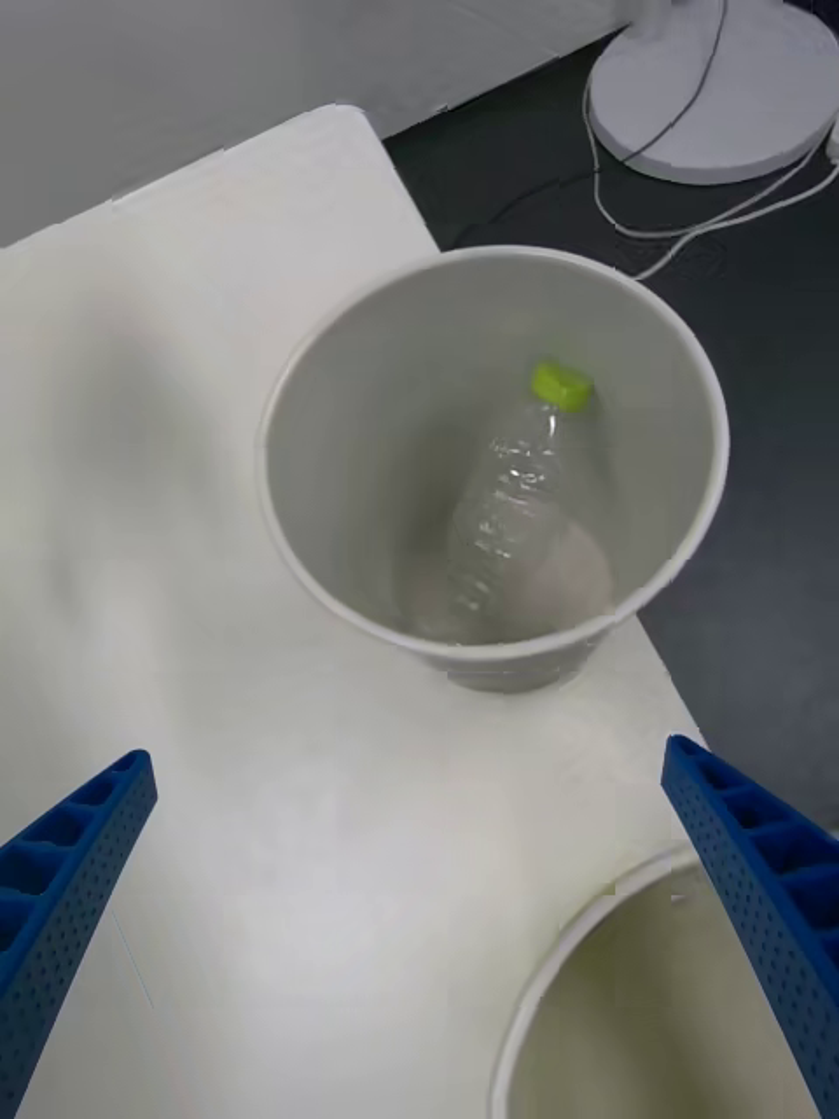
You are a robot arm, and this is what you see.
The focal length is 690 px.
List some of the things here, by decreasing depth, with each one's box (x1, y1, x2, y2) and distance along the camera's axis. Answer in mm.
1. white round stand base: [591, 0, 839, 184]; 1601 mm
2. white cable: [582, 75, 822, 240]; 1590 mm
3. white cable: [634, 164, 839, 281]; 1560 mm
4. clear plastic bottle: [447, 362, 610, 643]; 498 mm
5. white plastic bin: [259, 247, 729, 691]; 411 mm

